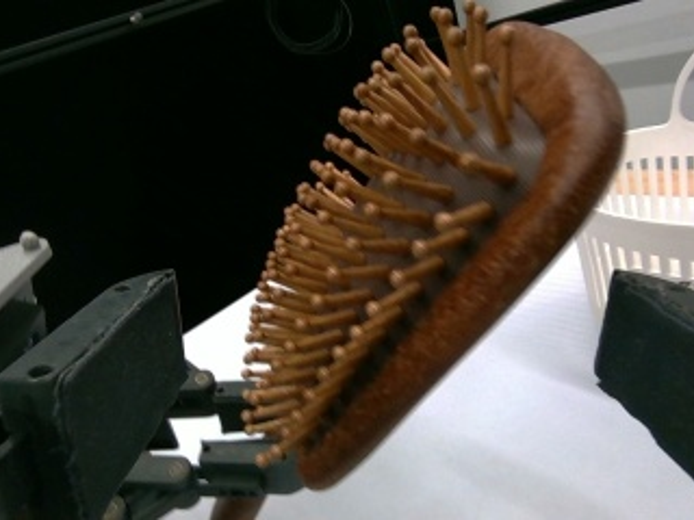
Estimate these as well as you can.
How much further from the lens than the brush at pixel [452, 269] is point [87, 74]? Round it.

Roughly 101 centimeters.

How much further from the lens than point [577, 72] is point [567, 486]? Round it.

Roughly 14 centimeters.

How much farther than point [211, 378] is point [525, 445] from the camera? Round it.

Just about 5 centimeters.

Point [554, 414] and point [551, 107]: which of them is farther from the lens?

That would be point [554, 414].

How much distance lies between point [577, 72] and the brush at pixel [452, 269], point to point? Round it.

They're about 4 centimeters apart.

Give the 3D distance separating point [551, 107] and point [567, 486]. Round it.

My estimate is 20 centimeters.

